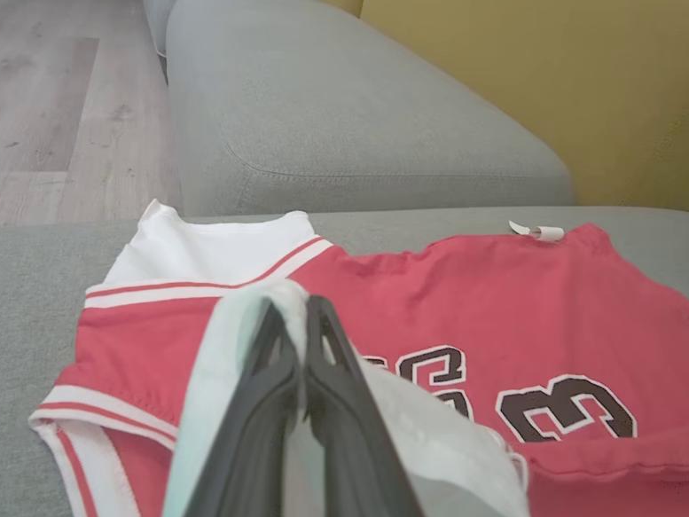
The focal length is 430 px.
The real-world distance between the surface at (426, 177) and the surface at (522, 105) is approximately 407 mm.
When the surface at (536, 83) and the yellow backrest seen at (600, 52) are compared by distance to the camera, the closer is the yellow backrest seen at (600, 52).
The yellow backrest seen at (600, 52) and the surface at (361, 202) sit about 488 mm from each other.
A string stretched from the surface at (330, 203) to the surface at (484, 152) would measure 251 mm.
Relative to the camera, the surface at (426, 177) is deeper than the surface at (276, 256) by 290 mm.
